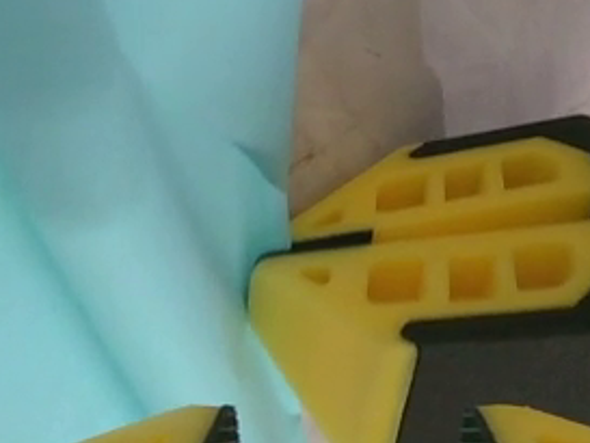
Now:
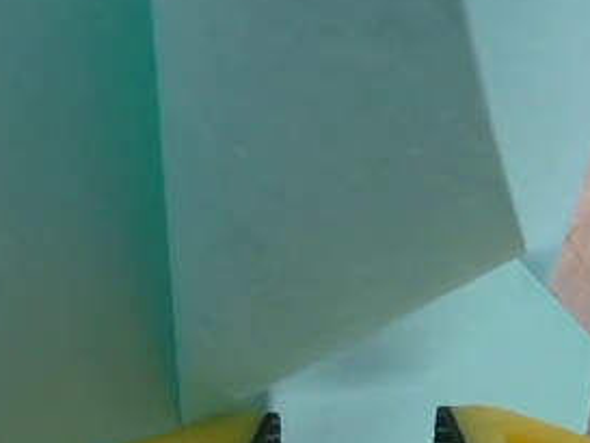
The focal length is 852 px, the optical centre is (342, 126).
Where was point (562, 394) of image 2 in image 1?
hidden
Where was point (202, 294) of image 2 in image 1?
out of view
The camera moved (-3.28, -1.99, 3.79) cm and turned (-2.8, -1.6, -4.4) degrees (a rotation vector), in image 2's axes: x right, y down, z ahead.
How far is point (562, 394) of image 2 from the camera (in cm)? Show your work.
In image 1: hidden, so can't triangulate
Depth ≈ 13.2 cm
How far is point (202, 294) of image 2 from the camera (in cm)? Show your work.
In image 1: out of view, so can't triangulate
Depth ≈ 7.7 cm
